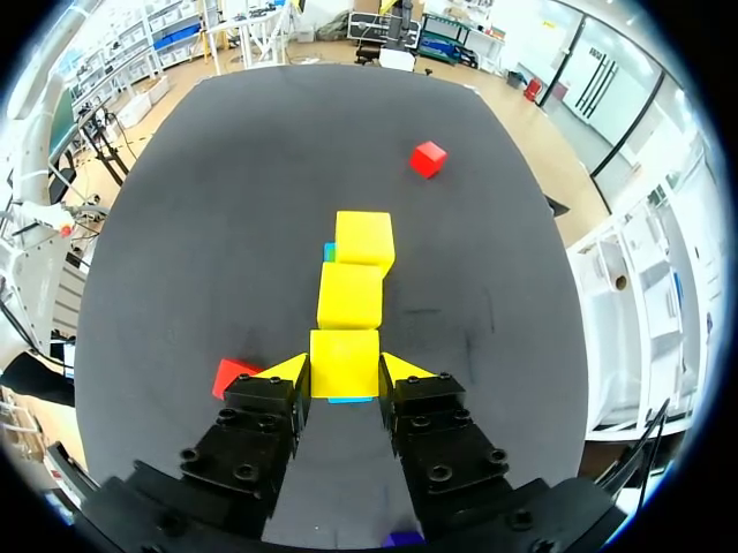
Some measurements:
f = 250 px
real distance the spot at 347,277 to the spot at 499,414 = 19.7 cm.
farther of the spot at 206,204 and the spot at 499,414 = The spot at 206,204.
nearest to cam (the spot at 189,290|the spot at 401,100) = The spot at 189,290.
camera range to the spot at 542,245 = 24.4 cm.
the spot at 347,277 camera range = 11.8 cm.
the spot at 175,142 z-depth = 27.1 cm.
the spot at 401,100 distance from the spot at 175,142 = 38.0 cm.
